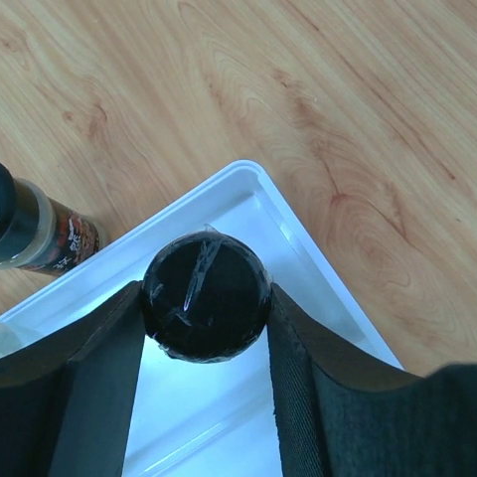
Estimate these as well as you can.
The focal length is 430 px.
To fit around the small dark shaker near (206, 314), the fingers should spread 0.039 meters.
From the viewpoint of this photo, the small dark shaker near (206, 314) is 0.128 meters away.
